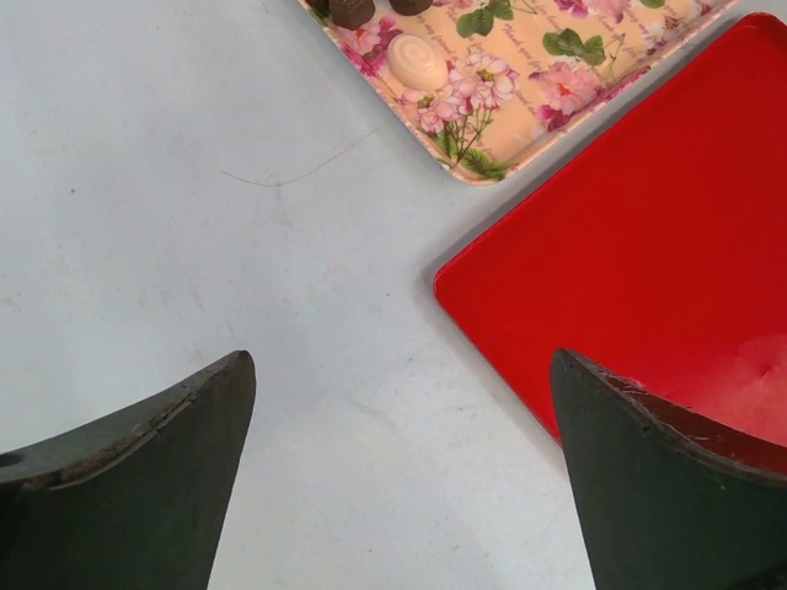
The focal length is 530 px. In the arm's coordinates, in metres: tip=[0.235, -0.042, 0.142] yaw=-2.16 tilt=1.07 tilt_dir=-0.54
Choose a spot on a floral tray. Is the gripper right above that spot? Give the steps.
Floral tray: pixel (545, 55)
Where the gripper would land: (426, 376)
Gap right in the picture ≈ 0.070 m
Gap up in the picture ≈ 0.183 m
Picture right, in the arm's axes = (cos(yaw), sin(yaw)) = (cos(-2.16), sin(-2.16)) = (-0.556, -0.831)
Picture up, in the arm's axes = (-sin(yaw), cos(yaw)) = (0.831, -0.556)
Move = gap right × picture right + gap up × picture up = 0.070 × (-0.556, -0.831) + 0.183 × (0.831, -0.556) = (0.113, -0.160) m
Goal = tip + move = (0.235, -0.042) + (0.113, -0.160) = (0.348, -0.202) m
Length of the move = √(0.113² + (-0.160)²) = 0.196 m
Lined up (within 0.02 m)? 0.196 ≥ 0.02, so no
